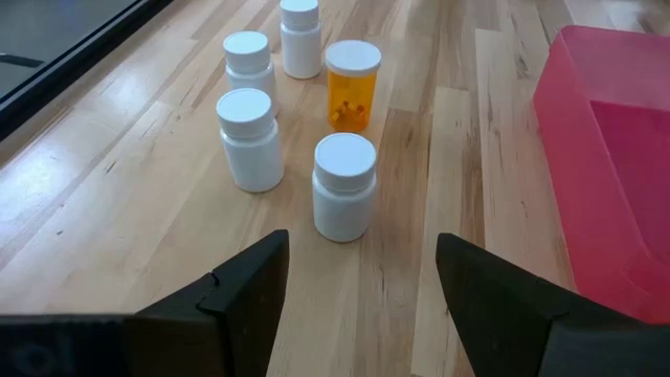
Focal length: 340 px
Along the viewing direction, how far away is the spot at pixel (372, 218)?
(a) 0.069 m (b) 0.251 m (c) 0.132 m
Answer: (b)
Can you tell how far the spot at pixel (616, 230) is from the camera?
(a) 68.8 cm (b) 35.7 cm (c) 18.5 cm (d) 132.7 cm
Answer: (c)
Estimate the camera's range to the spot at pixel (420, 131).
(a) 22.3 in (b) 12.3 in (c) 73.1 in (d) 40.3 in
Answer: (b)
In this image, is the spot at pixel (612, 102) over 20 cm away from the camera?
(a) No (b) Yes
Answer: (b)
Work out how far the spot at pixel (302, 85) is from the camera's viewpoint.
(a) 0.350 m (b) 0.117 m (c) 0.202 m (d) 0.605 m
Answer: (a)
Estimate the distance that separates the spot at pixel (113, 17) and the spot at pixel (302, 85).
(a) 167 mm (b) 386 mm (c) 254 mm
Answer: (c)
